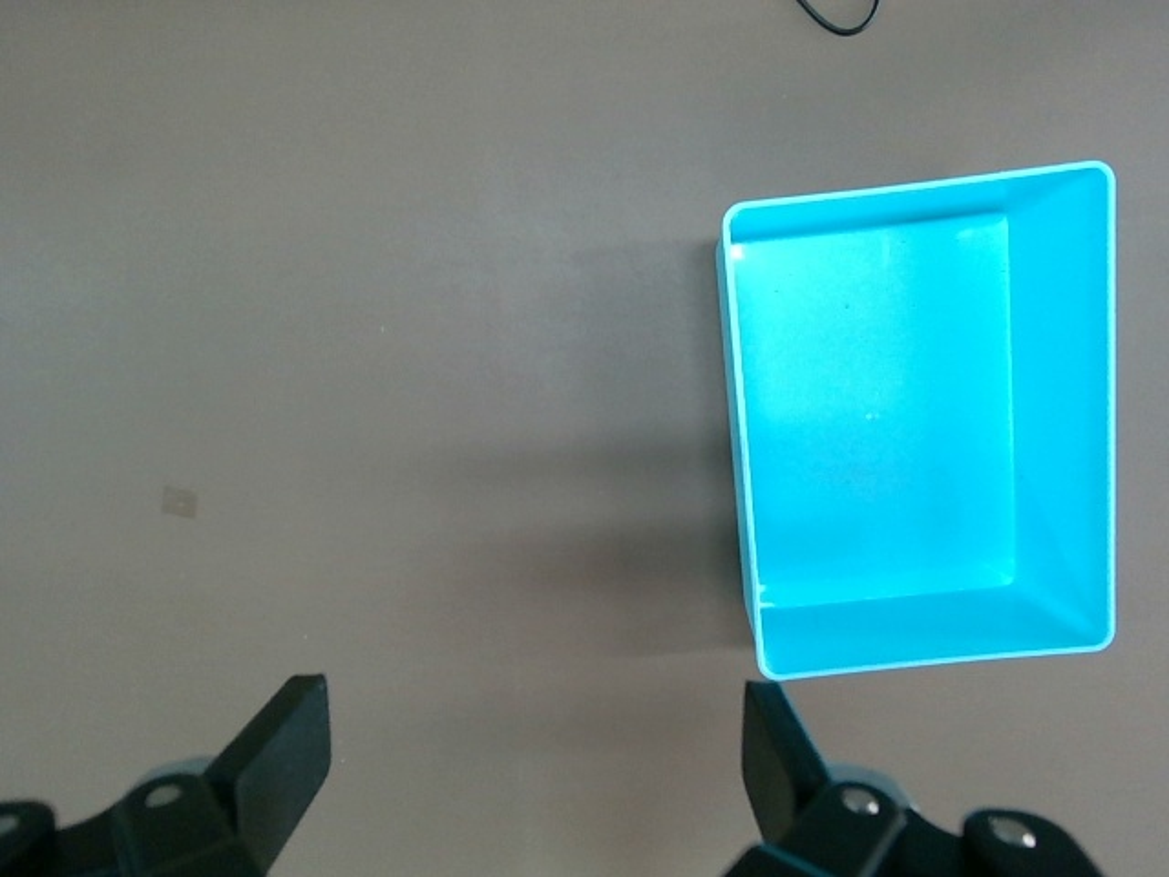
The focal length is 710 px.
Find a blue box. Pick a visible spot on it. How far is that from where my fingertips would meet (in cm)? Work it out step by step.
Where the fingertips would meet: pixel (542, 698), depth ≈ 16.4 cm
Blue box: pixel (919, 333), depth ≈ 54.5 cm
Forward = object depth - fingertip depth = 54.5 - 16.4 = 38.1 cm
Right of the fingertips ≈ 26.7 cm
Down from the fingertips ≈ -14.3 cm
Distance = sqrt(forward^2 + right^2 + down^2) = sqrt(38.1^2 + 26.7^2 + (-14.3)^2) = 48.7 cm
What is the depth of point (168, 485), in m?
0.581
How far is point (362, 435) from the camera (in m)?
0.570
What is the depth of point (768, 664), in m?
0.489
